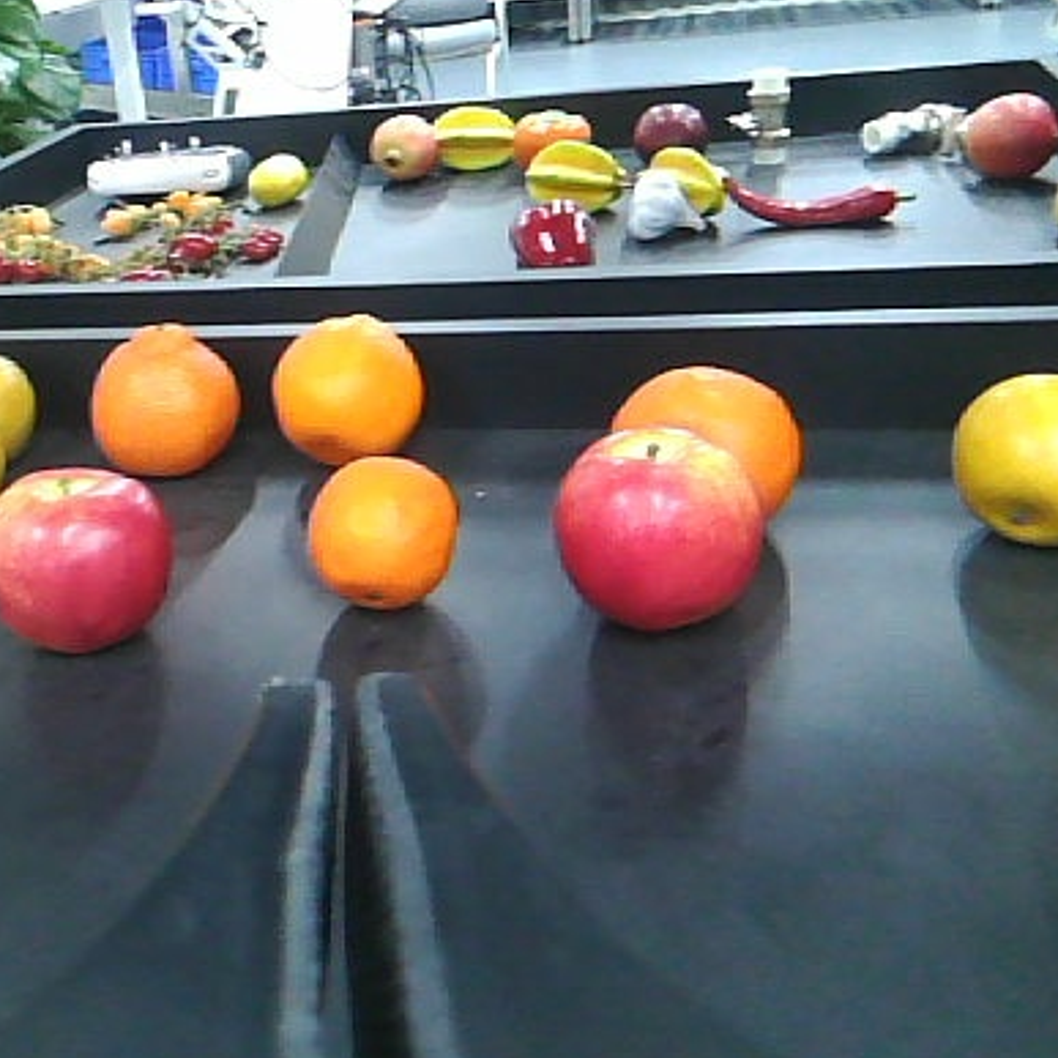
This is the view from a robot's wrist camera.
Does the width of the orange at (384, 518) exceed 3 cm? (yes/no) yes
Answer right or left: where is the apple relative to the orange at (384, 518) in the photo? left
